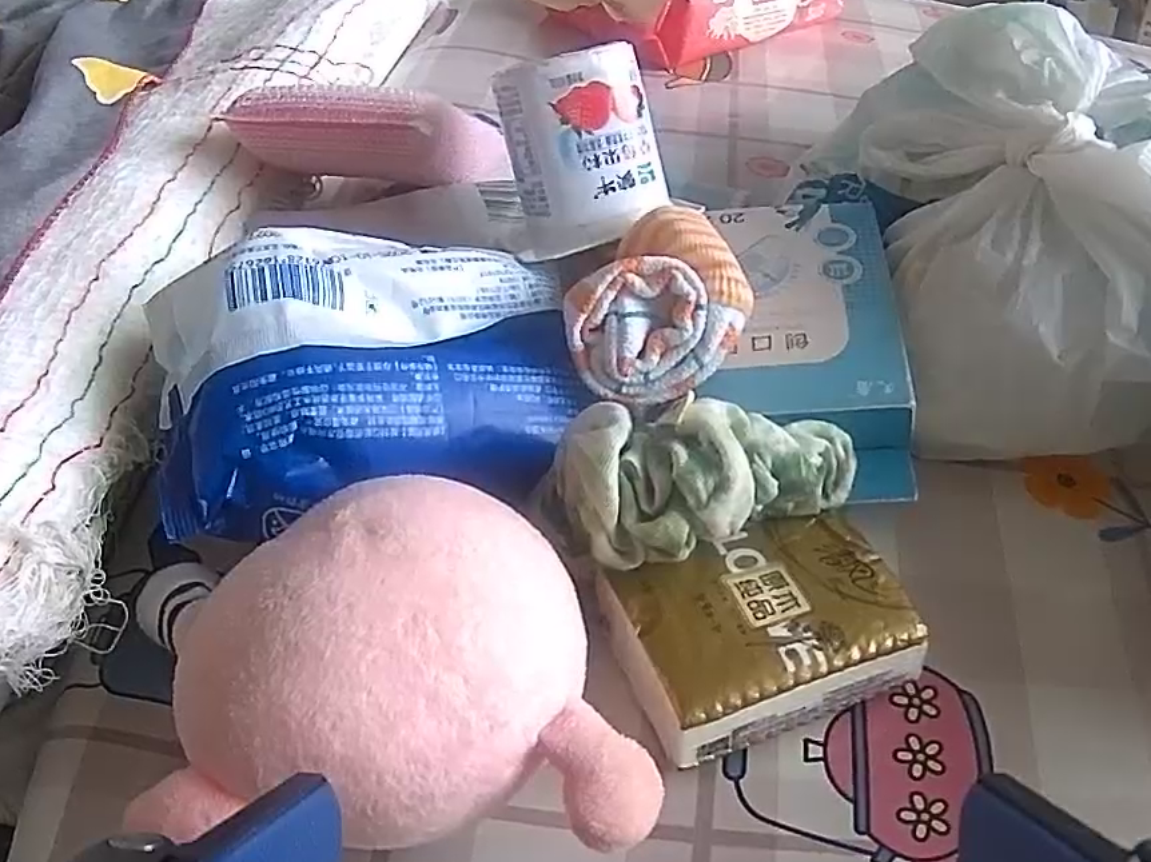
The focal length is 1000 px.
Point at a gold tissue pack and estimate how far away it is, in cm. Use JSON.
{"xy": [763, 631], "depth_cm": 24.7}
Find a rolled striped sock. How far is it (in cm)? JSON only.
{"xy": [656, 318], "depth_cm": 27.1}
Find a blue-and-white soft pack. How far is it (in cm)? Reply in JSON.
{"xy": [362, 384], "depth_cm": 24.0}
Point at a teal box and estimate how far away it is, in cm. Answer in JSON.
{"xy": [823, 331], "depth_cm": 32.1}
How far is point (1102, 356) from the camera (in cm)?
29.2
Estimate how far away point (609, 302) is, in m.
0.268
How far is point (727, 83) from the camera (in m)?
0.519
